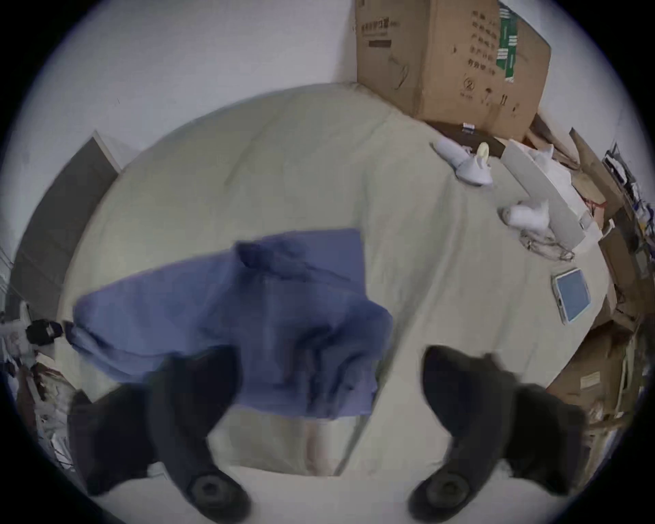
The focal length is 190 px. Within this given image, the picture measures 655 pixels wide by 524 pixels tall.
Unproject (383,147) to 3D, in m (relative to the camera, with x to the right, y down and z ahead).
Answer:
(0.101, -0.207, 0.300)

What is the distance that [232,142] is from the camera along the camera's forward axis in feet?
1.212

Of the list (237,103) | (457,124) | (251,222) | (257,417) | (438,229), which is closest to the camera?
(257,417)

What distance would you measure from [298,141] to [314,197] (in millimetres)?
174

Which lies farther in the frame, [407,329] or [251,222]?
[251,222]

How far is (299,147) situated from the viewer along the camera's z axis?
1.024ft

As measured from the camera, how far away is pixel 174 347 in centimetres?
18.1

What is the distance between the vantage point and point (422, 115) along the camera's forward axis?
14.74 inches

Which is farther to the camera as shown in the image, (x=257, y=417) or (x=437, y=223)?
(x=437, y=223)

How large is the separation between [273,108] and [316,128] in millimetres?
282

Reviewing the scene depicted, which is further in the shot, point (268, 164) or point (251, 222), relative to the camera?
point (268, 164)

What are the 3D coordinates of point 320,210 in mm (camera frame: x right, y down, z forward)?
(-8, -63, 231)

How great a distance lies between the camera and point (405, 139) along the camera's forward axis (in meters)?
0.317

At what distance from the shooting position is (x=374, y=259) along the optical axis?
0.639 ft

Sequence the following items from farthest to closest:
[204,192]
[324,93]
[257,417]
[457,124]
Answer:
1. [324,93]
2. [457,124]
3. [204,192]
4. [257,417]

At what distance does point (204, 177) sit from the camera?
305mm

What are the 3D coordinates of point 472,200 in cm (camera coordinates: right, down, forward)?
(21.9, -9.3, 22.8)

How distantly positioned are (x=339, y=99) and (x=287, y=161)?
41.0 cm

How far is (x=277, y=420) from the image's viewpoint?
0.129 meters

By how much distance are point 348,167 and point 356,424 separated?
1.038 ft

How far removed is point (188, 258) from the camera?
0.704 ft

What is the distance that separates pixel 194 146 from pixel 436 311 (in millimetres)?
678

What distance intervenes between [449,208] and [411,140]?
7.69 inches
